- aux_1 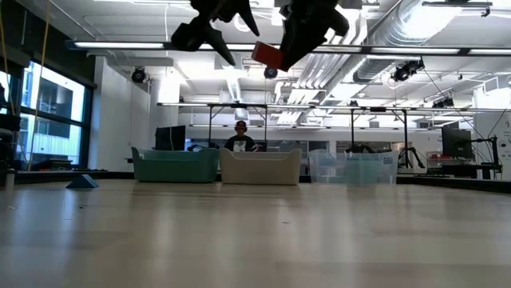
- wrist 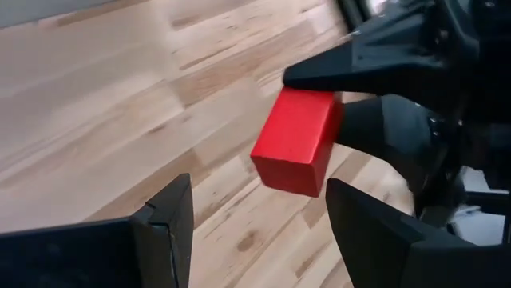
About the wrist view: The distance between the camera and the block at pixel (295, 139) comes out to 5 inches.
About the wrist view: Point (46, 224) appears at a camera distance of 10 inches.
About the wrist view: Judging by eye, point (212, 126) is 13 inches from the camera.
